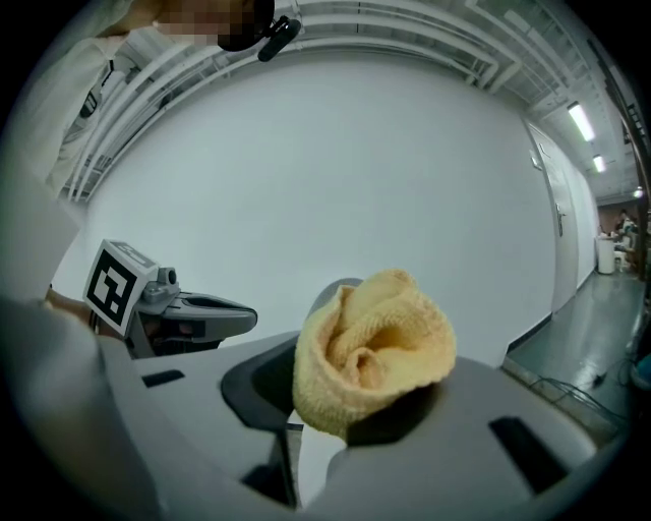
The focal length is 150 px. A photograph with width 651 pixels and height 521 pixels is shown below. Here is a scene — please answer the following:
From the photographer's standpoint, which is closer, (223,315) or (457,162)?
(223,315)

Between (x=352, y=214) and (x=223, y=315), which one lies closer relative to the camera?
(x=223, y=315)

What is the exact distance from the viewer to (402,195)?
2.041ft

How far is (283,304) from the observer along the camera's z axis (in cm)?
63.8

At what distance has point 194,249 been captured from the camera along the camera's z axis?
2.176 feet

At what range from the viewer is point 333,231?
0.632 meters

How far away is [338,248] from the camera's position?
630 mm

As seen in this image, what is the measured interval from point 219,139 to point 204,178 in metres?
0.262

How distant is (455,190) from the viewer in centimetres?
61.3

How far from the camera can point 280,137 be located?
0.646 metres

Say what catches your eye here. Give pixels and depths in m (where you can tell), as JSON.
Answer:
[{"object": "cloth", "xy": [371, 347]}, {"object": "toilet lid", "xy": [328, 294], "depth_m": 0.575}]

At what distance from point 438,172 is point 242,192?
0.978 m

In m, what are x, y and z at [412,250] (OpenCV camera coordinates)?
(0.364, -0.026, 0.620)

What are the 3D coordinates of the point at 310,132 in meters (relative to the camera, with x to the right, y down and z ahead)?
(-0.091, -0.620, 0.640)

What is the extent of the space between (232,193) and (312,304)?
65.6 centimetres

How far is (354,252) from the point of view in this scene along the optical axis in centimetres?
62.8

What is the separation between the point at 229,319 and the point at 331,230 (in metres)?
0.536

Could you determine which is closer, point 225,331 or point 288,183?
point 225,331
